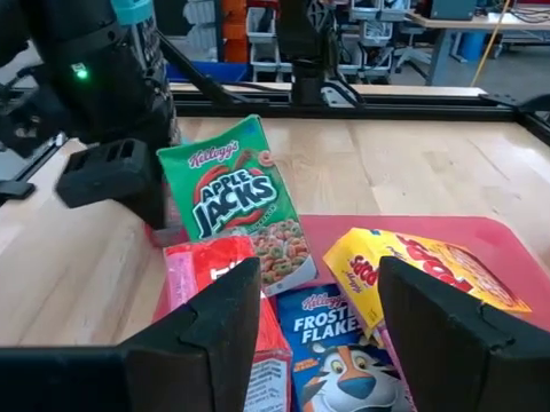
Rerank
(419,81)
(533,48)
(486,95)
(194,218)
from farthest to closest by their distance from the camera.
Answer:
(533,48), (419,81), (486,95), (194,218)

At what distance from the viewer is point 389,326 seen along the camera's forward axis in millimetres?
98

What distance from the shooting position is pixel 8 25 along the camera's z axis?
20.1cm

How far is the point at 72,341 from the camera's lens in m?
0.272

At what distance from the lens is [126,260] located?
342mm

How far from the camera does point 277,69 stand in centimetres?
208.1

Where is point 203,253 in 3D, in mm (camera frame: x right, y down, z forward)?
(-34, 22, 176)

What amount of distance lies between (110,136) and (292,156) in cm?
27.7

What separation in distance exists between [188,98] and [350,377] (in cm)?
54.0

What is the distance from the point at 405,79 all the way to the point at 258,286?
3606mm

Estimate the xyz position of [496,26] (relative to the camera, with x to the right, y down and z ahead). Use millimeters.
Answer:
(1096, -886, 1802)

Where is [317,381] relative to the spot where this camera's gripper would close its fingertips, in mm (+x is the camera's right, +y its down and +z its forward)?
(12, 80, 99)

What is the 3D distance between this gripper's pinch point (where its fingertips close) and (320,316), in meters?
0.150

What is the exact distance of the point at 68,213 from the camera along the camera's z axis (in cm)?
40.0

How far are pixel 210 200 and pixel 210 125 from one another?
1.198 ft

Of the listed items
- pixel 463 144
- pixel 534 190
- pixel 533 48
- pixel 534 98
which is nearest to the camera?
pixel 534 190

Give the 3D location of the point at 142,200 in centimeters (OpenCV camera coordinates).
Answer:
(-10.2, -0.4, 28.9)

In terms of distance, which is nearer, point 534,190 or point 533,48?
point 534,190

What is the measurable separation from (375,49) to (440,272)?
2.109 meters

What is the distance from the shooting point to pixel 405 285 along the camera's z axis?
0.285 ft

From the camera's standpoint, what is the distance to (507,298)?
0.812ft

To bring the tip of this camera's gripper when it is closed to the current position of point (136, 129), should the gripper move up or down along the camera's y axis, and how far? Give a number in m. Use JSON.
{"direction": "up", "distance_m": 0.078}

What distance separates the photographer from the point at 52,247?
1.161 feet

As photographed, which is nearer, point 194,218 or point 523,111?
point 194,218

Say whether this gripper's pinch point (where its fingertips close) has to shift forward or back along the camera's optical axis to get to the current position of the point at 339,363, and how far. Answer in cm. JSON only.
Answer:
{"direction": "forward", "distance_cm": 11.0}

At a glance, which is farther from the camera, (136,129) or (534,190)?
(534,190)

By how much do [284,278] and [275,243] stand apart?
25mm
